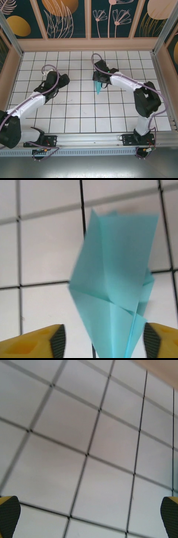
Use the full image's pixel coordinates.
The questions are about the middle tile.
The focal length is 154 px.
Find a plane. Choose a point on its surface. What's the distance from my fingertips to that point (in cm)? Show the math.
Where the fingertips would meet: at (104, 331), depth ≈ 9.3 cm
Plane: at (113, 277), depth ≈ 18.7 cm
Forward = object depth - fingertip depth = 18.7 - 9.3 = 9.4 cm
Right of the fingertips ≈ 1.2 cm
Down from the fingertips ≈ -3.1 cm
Distance = √(forward² + right² + down²) = √(9.4² + 1.2² + (-3.1)²) = 10.0 cm
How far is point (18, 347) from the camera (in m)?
0.07
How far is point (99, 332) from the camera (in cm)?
18.2
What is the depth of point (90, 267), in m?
0.19
